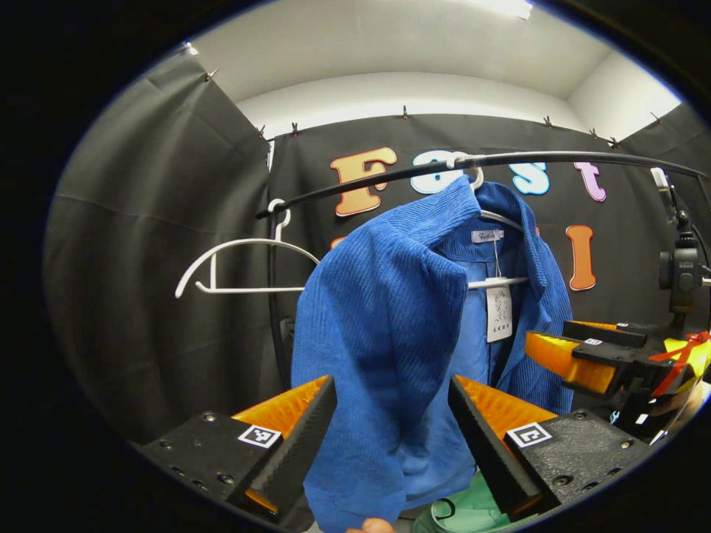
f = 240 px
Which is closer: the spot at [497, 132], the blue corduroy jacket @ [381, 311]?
blue corduroy jacket @ [381, 311]

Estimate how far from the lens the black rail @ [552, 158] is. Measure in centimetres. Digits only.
19.3

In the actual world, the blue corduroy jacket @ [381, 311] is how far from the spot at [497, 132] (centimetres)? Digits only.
112.3

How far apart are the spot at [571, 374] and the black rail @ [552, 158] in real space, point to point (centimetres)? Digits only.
28.9

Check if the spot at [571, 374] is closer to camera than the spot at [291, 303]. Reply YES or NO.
YES

